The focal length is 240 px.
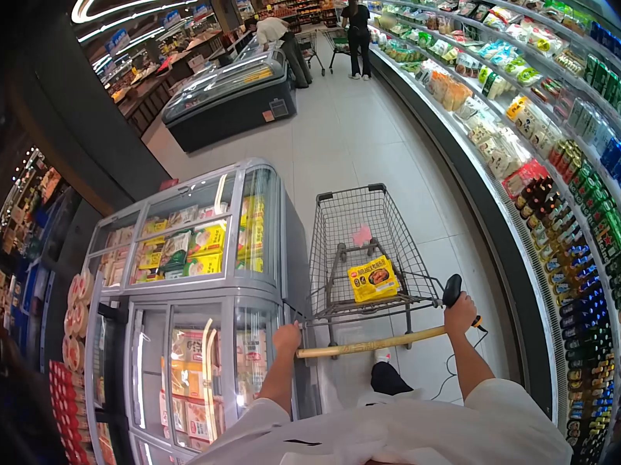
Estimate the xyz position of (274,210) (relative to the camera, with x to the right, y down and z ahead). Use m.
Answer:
(-0.194, -0.117, 1.268)

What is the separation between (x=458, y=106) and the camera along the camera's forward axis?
1644 millimetres

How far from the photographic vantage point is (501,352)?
114.9 centimetres

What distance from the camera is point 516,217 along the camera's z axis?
44.92 inches

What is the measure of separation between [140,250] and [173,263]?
46.3 cm

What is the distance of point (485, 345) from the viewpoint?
1.251m

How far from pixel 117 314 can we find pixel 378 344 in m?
1.339

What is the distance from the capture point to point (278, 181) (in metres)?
1.375

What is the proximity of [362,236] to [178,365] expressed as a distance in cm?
127.3

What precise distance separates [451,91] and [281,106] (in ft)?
6.850

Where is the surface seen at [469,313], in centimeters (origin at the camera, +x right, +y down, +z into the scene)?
(43.1, 22.5, 51.4)

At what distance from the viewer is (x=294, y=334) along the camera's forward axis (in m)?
0.638

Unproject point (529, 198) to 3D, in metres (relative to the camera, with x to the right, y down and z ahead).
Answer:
(1.376, -0.213, 1.012)

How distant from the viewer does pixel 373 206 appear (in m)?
1.284

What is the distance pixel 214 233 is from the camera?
1387 millimetres

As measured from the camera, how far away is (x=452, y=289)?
1.902 ft

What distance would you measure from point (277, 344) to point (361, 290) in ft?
1.968
